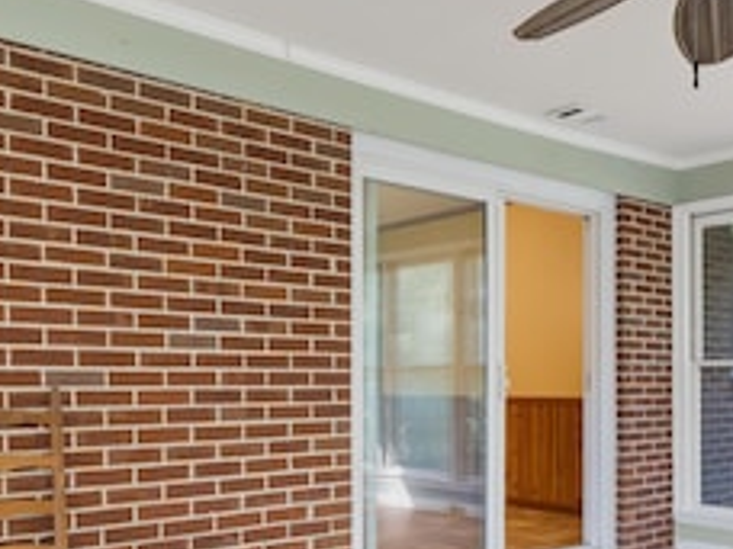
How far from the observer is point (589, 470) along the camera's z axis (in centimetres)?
523

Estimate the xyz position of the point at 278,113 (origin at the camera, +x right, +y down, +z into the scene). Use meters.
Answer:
(-0.36, -0.66, 3.89)

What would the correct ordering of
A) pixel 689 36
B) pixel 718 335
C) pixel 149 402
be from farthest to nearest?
pixel 718 335
pixel 149 402
pixel 689 36

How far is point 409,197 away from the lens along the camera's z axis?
4.47 m

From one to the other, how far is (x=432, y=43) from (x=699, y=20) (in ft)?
4.55

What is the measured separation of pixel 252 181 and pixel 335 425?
3.73 feet

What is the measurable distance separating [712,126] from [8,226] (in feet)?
12.2

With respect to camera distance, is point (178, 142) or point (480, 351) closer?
point (178, 142)

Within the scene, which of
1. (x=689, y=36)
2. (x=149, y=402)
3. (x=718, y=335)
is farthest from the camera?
(x=718, y=335)

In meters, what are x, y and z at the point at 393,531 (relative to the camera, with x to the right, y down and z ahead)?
(0.15, 1.32, 4.28)

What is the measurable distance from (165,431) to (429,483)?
1.61 metres

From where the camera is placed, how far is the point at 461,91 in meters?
4.44

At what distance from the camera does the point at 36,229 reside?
319cm

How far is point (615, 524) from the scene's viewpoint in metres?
5.10

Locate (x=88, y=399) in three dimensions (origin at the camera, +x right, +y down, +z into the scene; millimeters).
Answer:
(-1004, 479, 3242)

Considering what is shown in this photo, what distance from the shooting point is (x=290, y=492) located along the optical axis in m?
3.73

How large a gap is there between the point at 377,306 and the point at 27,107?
69.7 inches

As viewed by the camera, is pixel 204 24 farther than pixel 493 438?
No

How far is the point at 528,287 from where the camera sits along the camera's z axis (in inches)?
287

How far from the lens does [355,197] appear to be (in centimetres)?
414

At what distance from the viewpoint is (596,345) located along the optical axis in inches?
207

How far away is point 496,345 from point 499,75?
1394 millimetres

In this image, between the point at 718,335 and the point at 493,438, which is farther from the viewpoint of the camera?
the point at 718,335
